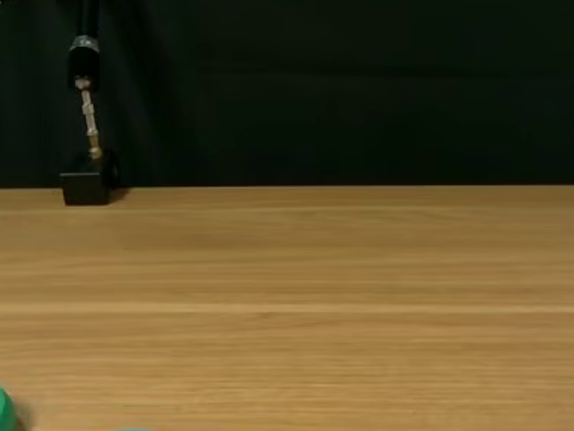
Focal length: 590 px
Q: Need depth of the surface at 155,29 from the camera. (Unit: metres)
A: 0.670 metres
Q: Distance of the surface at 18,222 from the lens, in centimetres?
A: 55.4 centimetres
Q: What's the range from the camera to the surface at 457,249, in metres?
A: 0.495 metres
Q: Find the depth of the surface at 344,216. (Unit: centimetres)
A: 55.4 centimetres
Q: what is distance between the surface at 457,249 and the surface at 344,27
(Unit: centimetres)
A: 29.3 centimetres
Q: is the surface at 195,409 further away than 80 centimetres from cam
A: No
